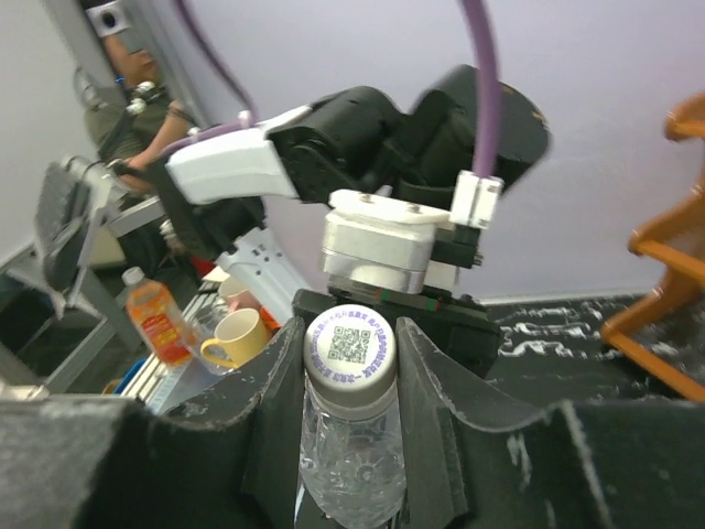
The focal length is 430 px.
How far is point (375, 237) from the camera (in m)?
0.158
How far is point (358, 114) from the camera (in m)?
0.283
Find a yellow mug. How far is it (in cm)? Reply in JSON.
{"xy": [243, 335], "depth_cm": 70.2}
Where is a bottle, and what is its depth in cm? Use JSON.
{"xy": [152, 309], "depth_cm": 80.1}
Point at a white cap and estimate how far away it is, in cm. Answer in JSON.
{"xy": [350, 342], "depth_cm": 13.0}
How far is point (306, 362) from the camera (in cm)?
12.6
